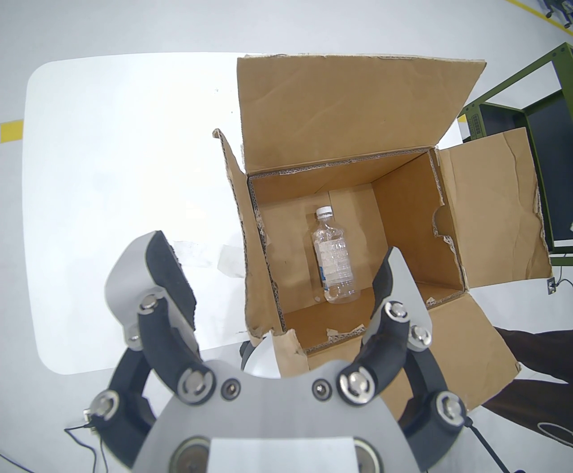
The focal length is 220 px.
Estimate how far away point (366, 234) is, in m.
0.469
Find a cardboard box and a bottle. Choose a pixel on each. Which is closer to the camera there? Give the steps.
Cardboard box: pixel (347, 133), depth ≈ 25.8 cm
Bottle: pixel (335, 270), depth ≈ 39.9 cm
Depths: 25.8 < 39.9
Answer: cardboard box
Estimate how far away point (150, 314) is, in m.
0.078
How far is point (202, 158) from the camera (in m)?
0.414
